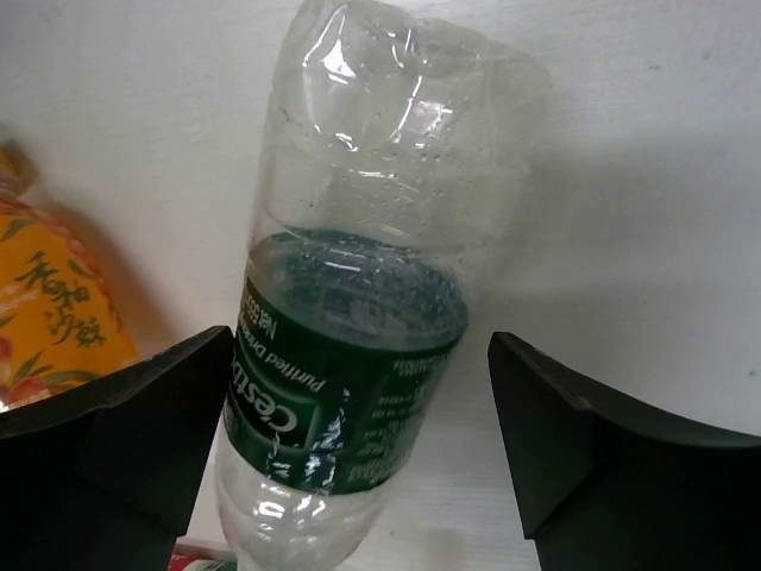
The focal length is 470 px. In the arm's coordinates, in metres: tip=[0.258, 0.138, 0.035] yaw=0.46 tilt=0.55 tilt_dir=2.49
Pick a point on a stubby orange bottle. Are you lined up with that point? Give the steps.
Stubby orange bottle: pixel (48, 309)
Going straight down, the gripper lands at: (381, 313)
Offset right in the picture ≈ -0.101 m
Offset up in the picture ≈ 0.009 m
Picture right, in the arm's axes = (cos(yaw), sin(yaw)) = (cos(0.46), sin(0.46)) = (0.896, 0.444)
Picture up, in the arm's axes = (-sin(yaw), cos(yaw)) = (-0.444, 0.896)
Move = offset right * picture right + offset up * picture up = -0.101 * (0.896, 0.444) + 0.009 * (-0.444, 0.896) = (-0.094, -0.037) m
Target = tip + move = (0.258, 0.138) + (-0.094, -0.037) = (0.164, 0.101) m
Distance to move = sqrt((-0.094)^2 + (-0.037)^2) = 0.101 m
Lined up (within 0.02 m)? 0.101 >= 0.02, so no
